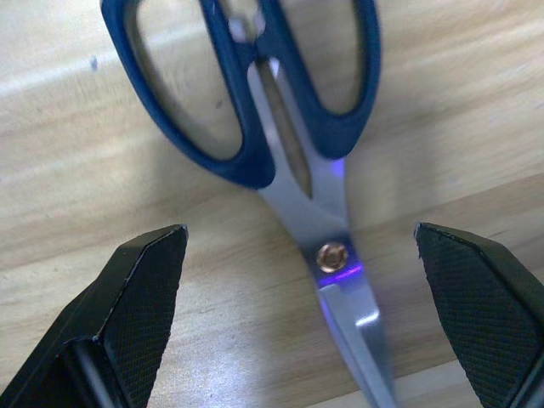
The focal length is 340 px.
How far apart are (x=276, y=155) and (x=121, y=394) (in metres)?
0.08

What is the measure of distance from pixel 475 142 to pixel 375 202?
0.04 metres

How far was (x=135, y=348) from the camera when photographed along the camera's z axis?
67 mm

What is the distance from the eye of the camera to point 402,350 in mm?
119

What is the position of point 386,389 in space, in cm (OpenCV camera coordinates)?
(4.1, 6.6, 11.8)

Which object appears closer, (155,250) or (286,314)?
(155,250)

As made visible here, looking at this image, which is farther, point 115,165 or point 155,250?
point 115,165

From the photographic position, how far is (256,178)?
0.363 feet

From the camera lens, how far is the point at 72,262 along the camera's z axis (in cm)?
11.9

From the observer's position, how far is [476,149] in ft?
0.39

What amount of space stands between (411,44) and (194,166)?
0.09 metres

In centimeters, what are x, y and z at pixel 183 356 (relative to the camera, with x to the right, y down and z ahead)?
(-3.2, 5.6, 12.2)

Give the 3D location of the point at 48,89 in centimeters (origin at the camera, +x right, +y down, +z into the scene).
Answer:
(-7.6, -4.0, 11.2)

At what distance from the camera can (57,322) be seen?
0.201 feet

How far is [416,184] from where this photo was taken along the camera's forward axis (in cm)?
11.9

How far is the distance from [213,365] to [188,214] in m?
0.06

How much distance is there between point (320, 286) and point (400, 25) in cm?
9.4

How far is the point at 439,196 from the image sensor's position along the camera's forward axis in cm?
12.0

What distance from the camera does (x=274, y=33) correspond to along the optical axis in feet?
0.35

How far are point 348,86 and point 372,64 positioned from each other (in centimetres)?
1.0

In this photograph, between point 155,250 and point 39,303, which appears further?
point 39,303
